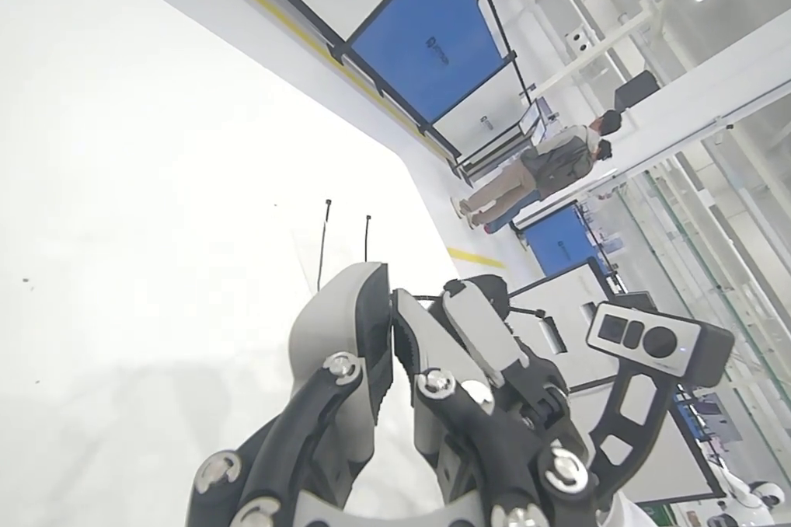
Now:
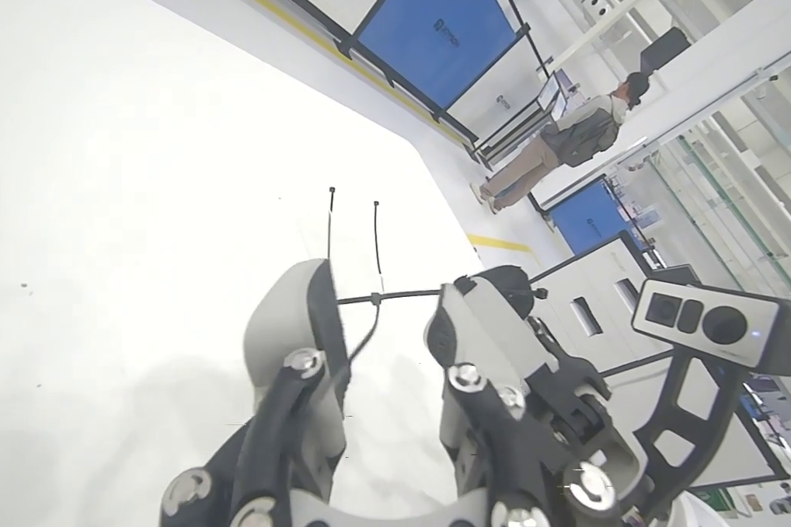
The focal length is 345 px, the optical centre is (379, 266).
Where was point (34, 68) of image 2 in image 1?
[43, 58]
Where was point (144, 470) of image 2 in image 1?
[132, 471]
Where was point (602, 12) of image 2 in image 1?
[583, 47]
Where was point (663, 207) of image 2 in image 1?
[627, 235]
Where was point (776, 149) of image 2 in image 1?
[728, 191]
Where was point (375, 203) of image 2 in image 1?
[367, 217]
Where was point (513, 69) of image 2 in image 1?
[498, 92]
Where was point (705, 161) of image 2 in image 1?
[667, 196]
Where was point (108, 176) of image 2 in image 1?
[110, 173]
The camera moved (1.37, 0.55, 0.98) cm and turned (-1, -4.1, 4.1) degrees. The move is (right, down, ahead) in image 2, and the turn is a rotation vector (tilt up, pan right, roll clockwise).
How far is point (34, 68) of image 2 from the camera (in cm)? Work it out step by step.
Same point in image 1: (43, 58)
Lens distortion: small
With the camera's turn undone = (43, 58) rotated by (1, 4.1, -4.1) degrees = (72, 86)
Shift in x = 72 - 34 = 38 px
Pixels from centre = 72 - 379 = -307 px
Depth = (focal length * move right - pixels from centre * move ahead) / shift = (345 * 1.37 - (-307) * 0.98) / 38 = (472.65 - (-300.86)) / 38 = 773.51 / 38 = 20.4 cm
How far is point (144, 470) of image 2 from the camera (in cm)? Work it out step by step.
Same point in image 1: (132, 471)
Lens distortion: small
With the camera's turn undone = (132, 471) rotated by (1, 4.1, -4.1) degrees = (184, 469)
Shift in x = 184 - 144 = 40 px
Pixels from centre = 184 - 379 = -195 px
Depth = (focal length * move right - pixels from centre * move ahead) / shift = (345 * 1.37 - (-195) * 0.98) / 40 = (472.65 - (-191.1)) / 40 = 663.75 / 40 = 16.6 cm
